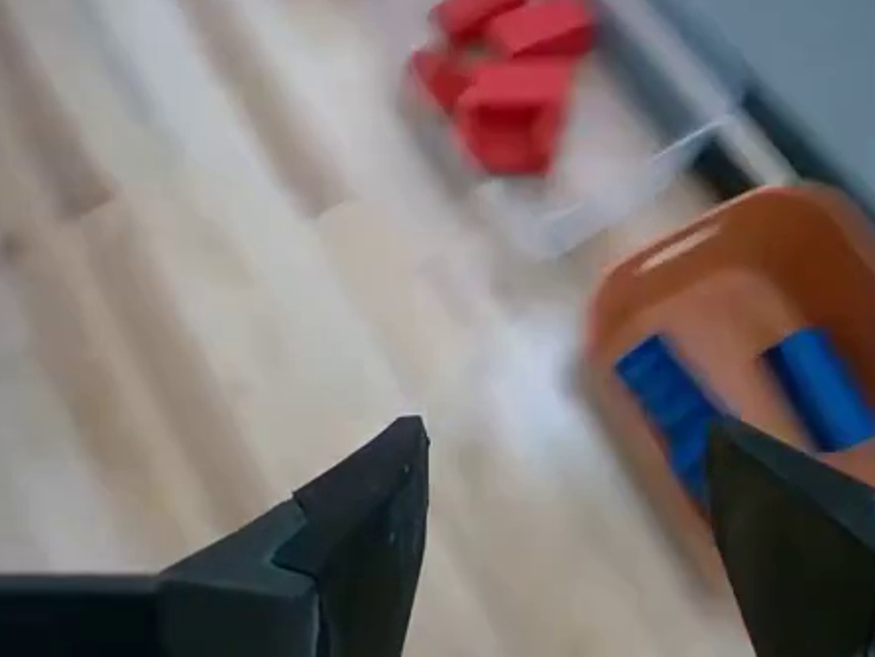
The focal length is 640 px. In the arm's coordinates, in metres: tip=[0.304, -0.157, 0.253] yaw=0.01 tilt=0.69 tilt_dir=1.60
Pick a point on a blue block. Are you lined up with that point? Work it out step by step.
Blue block: at (815, 380)
Spot straight below the gripper: (527, 523)
Gap right in the picture ≈ 0.152 m
Gap up in the picture ≈ 0.070 m
Picture right, in the arm's axes = (cos(yaw), sin(yaw)) = (cos(0.01), sin(0.01)) = (1.000, 0.010)
Picture up, in the arm's axes = (-sin(yaw), cos(yaw)) = (-0.010, 1.000)
Move = gap right · picture right + gap up · picture up = 0.152 · (1.000, 0.010) + 0.070 · (-0.010, 1.000) = (0.151, 0.072) m
Goal = tip + move = (0.304, -0.157) + (0.151, 0.072) = (0.455, -0.085) m
Distance to move = √(0.151² + 0.072²) = 0.167 m
Lined up (within 0.02 m)? 0.167 ≥ 0.02, so no
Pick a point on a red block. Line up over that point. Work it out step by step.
Red block: at (543, 28)
Spot straight below the gripper: (527, 523)
Gap right in the picture ≈ 0.012 m
Gap up in the picture ≈ 0.293 m
Picture right, in the arm's axes = (cos(yaw), sin(yaw)) = (cos(0.01), sin(0.01)) = (1.000, 0.010)
Picture up, in the arm's axes = (-sin(yaw), cos(yaw)) = (-0.010, 1.000)
Move = gap right · picture right + gap up · picture up = 0.012 · (1.000, 0.010) + 0.293 · (-0.010, 1.000) = (0.009, 0.293) m
Goal = tip + move = (0.304, -0.157) + (0.009, 0.293) = (0.313, 0.136) m
Distance to move = √(0.009² + 0.293²) = 0.293 m
Lined up to begin with (within 0.02 m)? 0.293 ≥ 0.02, so no
